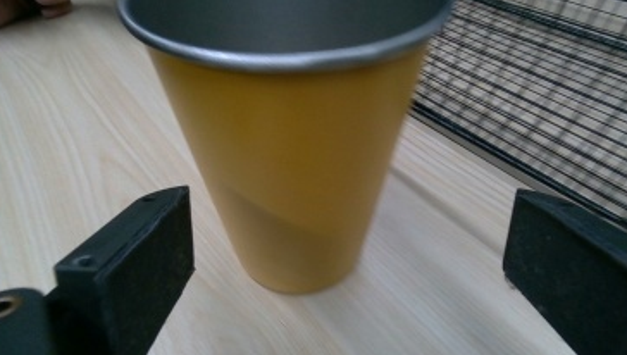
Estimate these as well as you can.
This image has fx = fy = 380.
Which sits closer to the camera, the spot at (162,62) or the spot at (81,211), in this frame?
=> the spot at (162,62)
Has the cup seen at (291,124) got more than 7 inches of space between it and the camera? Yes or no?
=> no
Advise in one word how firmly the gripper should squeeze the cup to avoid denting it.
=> Gently
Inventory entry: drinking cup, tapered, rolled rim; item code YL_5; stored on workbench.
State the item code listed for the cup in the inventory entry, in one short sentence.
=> The cup's item code is YL_5.
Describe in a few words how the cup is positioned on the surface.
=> Standing upright, open end up
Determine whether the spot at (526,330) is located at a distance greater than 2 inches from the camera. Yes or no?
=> yes
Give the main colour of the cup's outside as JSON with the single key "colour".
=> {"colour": "yellow"}
